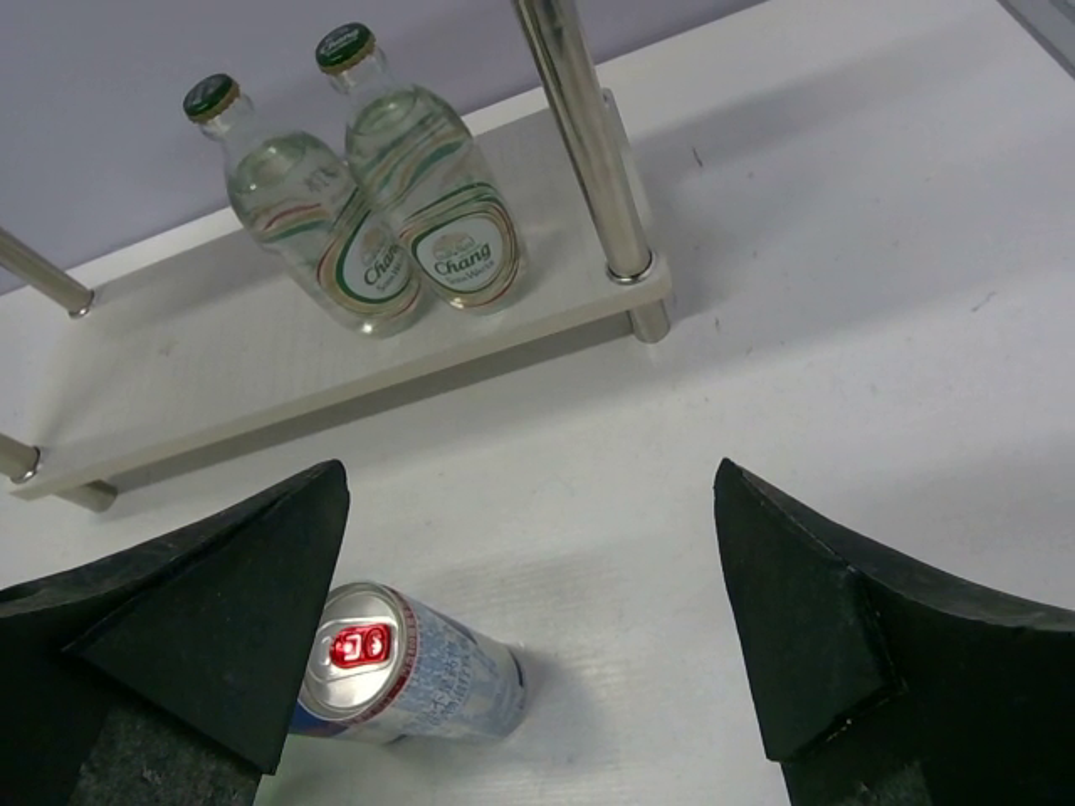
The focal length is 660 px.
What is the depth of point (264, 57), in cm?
56.9
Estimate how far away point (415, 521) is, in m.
0.43
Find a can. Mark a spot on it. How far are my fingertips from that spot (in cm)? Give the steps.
Where the fingertips would meet: pixel (527, 481), depth ≈ 14.9 cm
Can: pixel (397, 670), depth ≈ 24.0 cm
Forward = object depth − fingertip depth = 24.0 − 14.9 = 9.1 cm
Right of the fingertips ≈ -5.1 cm
Down from the fingertips ≈ 8.1 cm
Total distance = √(forward² + right² + down²) = √(9.1² + (-5.1)² + 8.1²) = 13.2 cm
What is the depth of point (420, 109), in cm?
31.1
